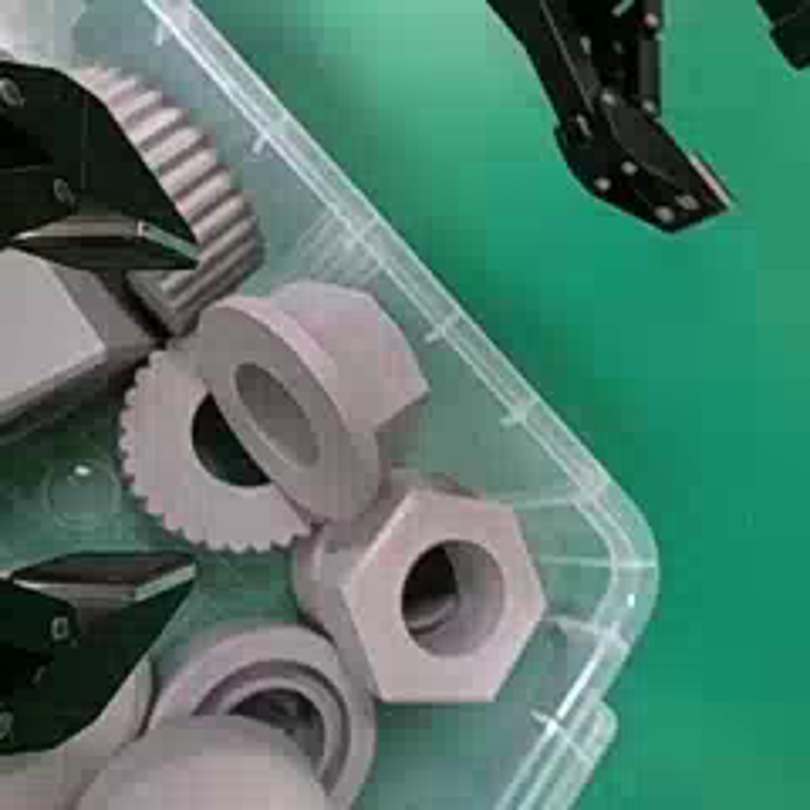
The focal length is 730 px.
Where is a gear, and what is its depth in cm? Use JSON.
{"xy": [227, 518], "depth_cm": 31.9}
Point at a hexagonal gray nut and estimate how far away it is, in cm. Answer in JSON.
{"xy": [386, 609], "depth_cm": 29.9}
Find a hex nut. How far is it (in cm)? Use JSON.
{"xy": [318, 386], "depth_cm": 25.4}
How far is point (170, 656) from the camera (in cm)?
33.5
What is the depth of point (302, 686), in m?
0.33
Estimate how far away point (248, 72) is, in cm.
26.5
